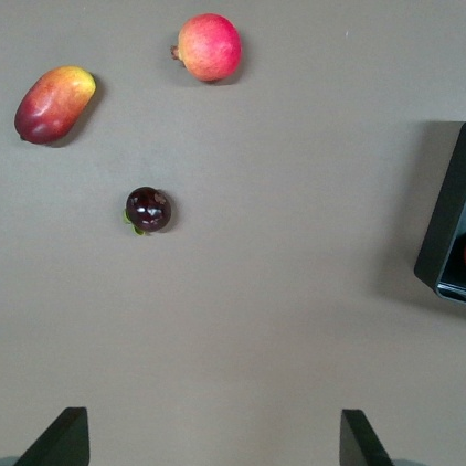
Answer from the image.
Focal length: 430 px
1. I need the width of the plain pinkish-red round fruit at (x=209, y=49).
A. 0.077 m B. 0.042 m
A.
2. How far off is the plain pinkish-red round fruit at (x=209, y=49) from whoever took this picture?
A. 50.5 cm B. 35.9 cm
A.
